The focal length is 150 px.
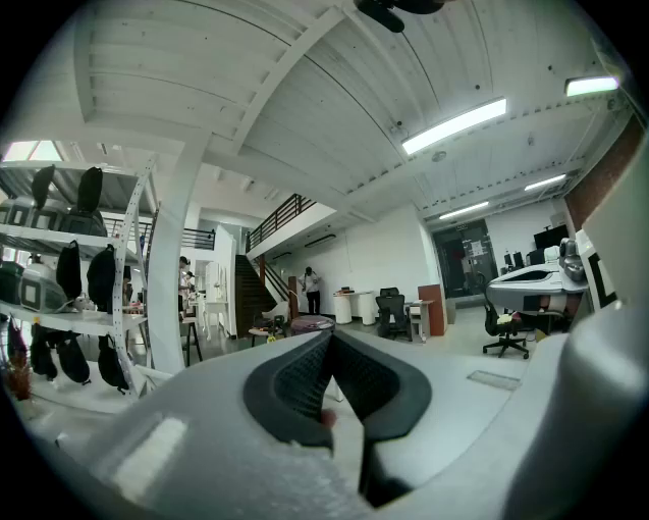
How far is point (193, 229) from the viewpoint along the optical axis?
15.982ft

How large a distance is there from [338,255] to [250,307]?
285.1 centimetres

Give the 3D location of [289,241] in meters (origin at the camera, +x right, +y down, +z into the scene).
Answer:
(-1.019, -0.554, 4.426)

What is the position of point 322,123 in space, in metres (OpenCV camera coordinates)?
(-0.028, -1.460, 1.312)

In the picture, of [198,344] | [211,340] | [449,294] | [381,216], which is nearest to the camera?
[198,344]

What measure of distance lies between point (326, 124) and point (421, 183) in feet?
6.761

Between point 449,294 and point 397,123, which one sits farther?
point 449,294

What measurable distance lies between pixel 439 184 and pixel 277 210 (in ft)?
14.899

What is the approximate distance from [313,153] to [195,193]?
5.603 metres

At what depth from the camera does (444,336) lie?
2224mm

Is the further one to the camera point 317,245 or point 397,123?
point 317,245

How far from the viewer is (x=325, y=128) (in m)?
1.383

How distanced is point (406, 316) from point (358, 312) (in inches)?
54.62

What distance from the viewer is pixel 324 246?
15.628 feet

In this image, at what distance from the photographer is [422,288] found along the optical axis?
2.731m

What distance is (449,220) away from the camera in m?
3.585

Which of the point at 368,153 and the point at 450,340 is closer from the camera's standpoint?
the point at 368,153

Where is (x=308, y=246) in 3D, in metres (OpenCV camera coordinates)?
(-0.508, -0.430, 4.742)

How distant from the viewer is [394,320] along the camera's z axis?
2565 millimetres

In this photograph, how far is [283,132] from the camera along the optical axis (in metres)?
1.371

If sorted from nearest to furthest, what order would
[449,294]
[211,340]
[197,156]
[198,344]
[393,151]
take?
[197,156], [198,344], [393,151], [211,340], [449,294]

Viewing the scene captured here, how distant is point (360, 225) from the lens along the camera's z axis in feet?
12.882

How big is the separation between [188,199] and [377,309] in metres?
3.824
